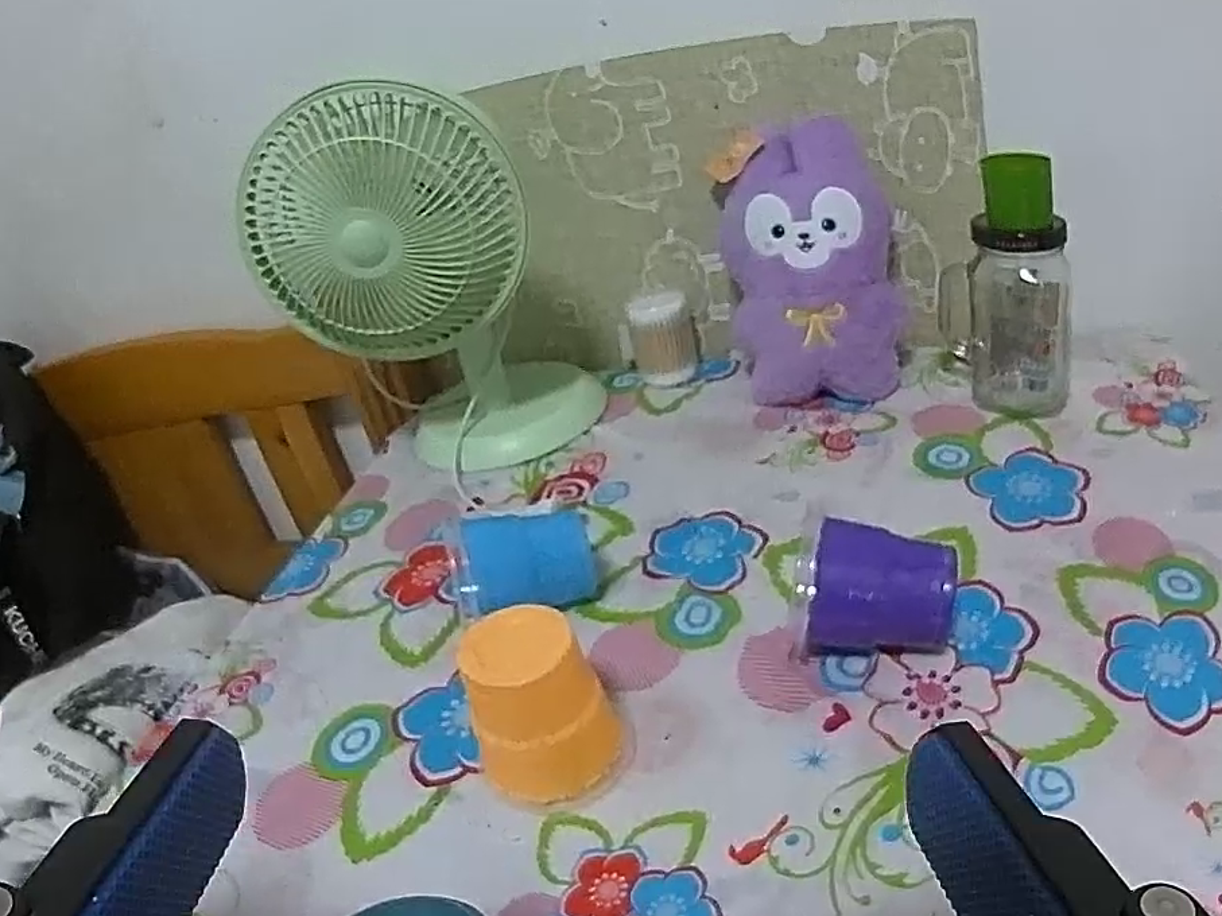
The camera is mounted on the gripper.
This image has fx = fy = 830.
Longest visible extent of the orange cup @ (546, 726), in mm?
I'd guess 91 mm.
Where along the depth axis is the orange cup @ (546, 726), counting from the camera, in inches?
That's 13.7 in.
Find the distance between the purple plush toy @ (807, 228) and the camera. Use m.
0.590 m.
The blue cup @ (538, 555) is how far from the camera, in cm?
I'd estimate 46.7 cm.
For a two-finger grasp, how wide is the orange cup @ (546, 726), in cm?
About 6.0 cm.
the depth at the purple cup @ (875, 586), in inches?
It's 14.6 in away.
